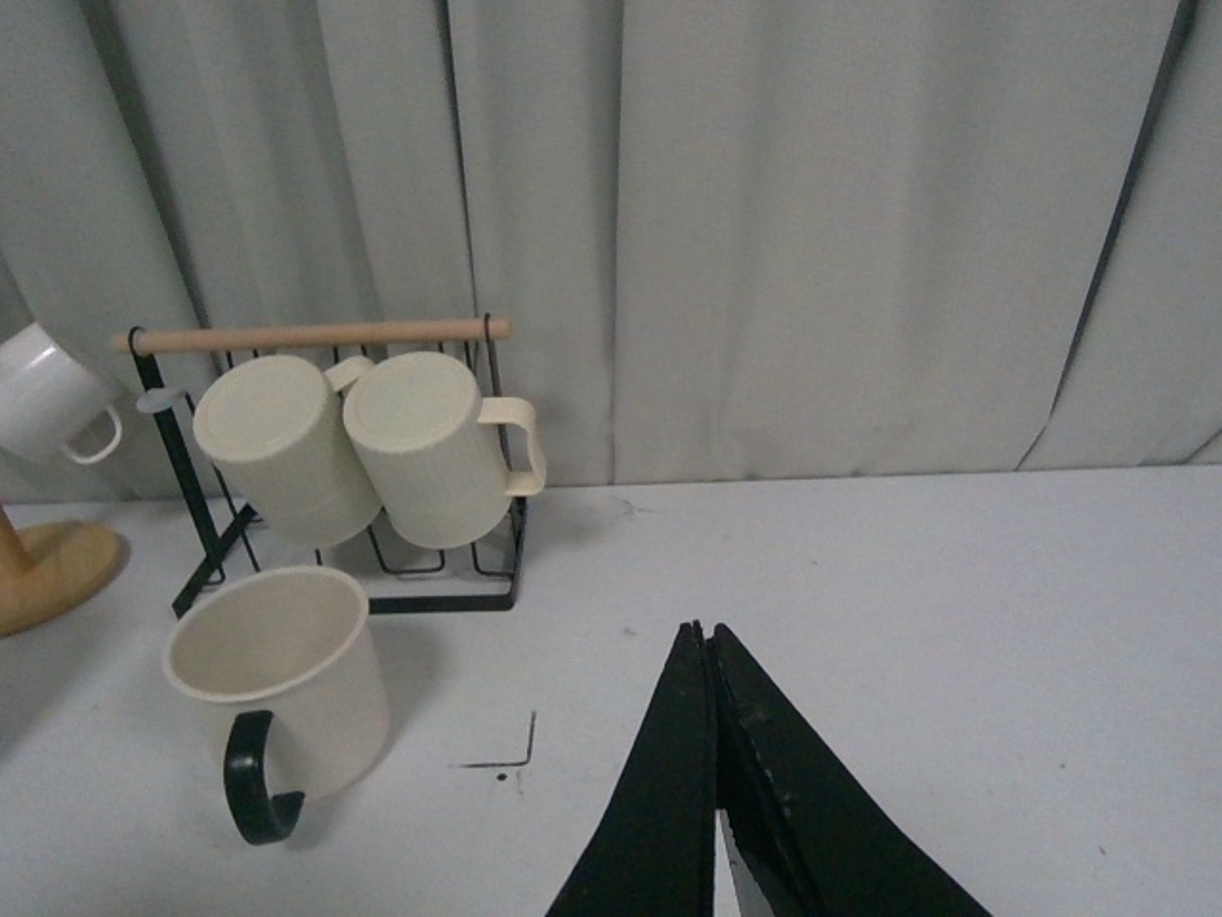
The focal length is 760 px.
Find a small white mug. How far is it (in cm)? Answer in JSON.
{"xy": [52, 396], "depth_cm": 46.8}
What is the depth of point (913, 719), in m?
0.414
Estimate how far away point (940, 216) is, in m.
0.488
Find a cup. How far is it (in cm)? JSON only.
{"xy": [273, 660], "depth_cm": 41.5}
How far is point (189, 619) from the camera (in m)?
0.367
